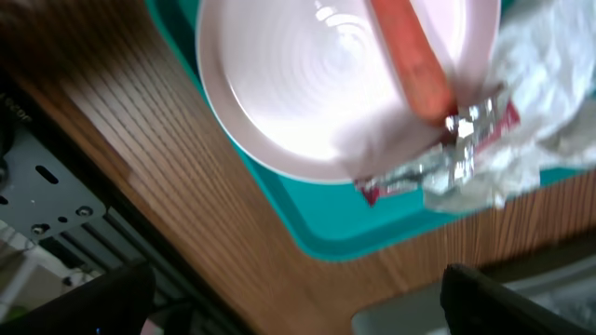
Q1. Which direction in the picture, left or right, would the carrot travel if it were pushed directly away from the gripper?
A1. right

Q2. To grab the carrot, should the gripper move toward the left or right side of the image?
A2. right

